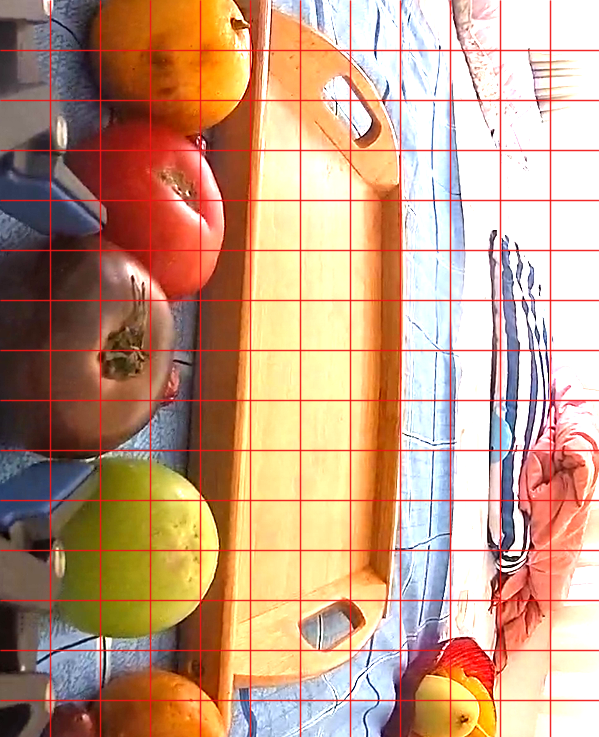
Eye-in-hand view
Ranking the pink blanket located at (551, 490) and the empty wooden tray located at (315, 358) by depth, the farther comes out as the pink blanket.
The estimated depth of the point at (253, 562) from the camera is 29.6 centimeters.
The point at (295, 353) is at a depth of 34.4 centimeters.
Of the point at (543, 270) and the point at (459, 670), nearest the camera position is the point at (459, 670).
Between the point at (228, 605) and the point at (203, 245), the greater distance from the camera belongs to the point at (228, 605).
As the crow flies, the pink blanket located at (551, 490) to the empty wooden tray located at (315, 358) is 97.7 centimeters.
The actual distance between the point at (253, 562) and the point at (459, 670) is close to 50.5 centimeters.
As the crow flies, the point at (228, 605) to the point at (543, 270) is 171.1 centimeters.
